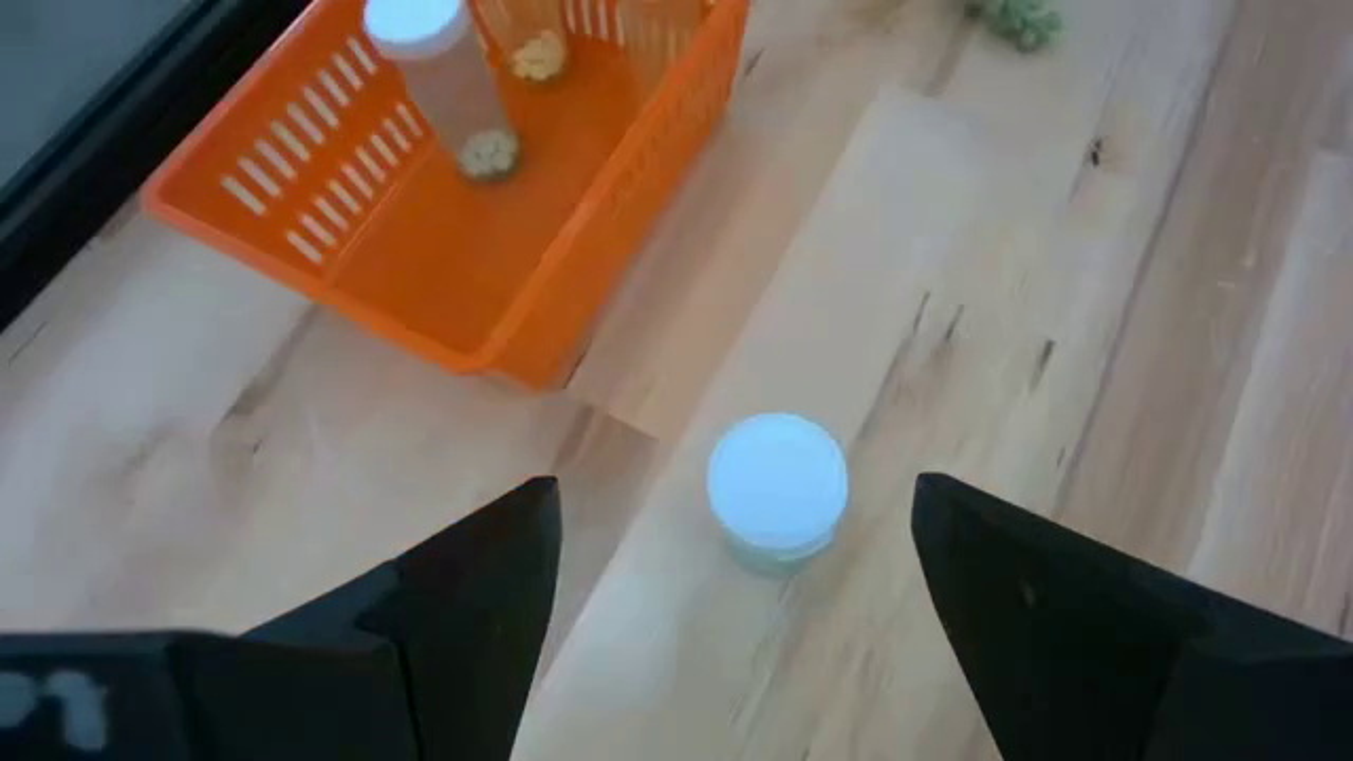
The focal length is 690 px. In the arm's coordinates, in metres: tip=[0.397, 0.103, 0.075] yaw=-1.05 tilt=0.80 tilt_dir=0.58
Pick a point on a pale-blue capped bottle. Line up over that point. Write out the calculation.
Pale-blue capped bottle: at (776, 491)
Where the gripper would land: (744, 528)
Gap right in the image ~ 0.006 m
Gap up in the image ~ 0.006 m
Image right, in the arm's axes = (cos(yaw), sin(yaw)) = (cos(-1.05), sin(-1.05)) = (0.498, -0.867)
Image up, in the arm's axes = (-sin(yaw), cos(yaw)) = (0.867, 0.498)
Move = gap right * image right + gap up * image up = 0.006 * (0.498, -0.867) + 0.006 * (0.867, 0.498) = (0.008, -0.002) m
New position = tip + move = (0.397, 0.103) + (0.008, -0.002) = (0.405, 0.101) m
Distance to move = sqrt(0.008**2 + (-0.002)**2) = 0.008 m
Lined up before the move (within 0.02 m)? 0.008 < 0.02, so yes
